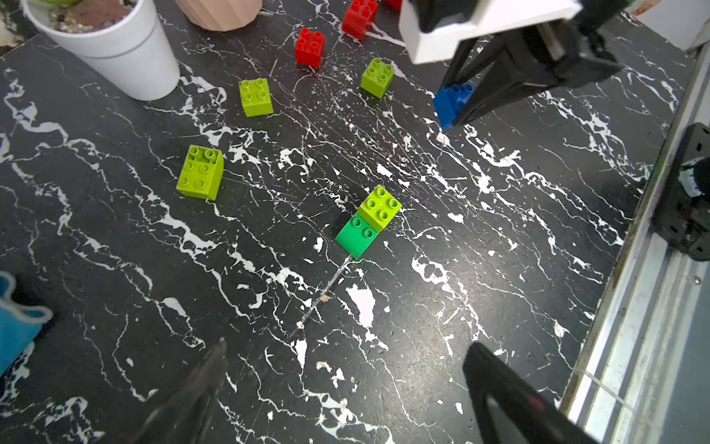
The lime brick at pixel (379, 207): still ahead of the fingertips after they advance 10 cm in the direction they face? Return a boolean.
true
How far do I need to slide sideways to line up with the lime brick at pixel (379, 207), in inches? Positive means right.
+1.3
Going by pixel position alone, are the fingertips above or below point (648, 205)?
below
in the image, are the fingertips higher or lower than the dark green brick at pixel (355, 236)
lower
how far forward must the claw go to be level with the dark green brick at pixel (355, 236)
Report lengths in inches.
6.2
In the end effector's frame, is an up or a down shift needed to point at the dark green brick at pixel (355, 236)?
down
